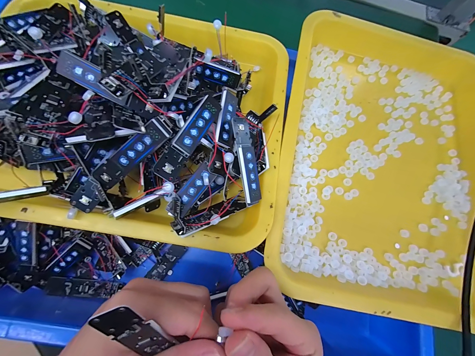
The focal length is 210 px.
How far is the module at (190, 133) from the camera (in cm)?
17.0
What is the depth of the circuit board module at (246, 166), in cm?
18.4
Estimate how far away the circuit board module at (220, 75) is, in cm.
21.6
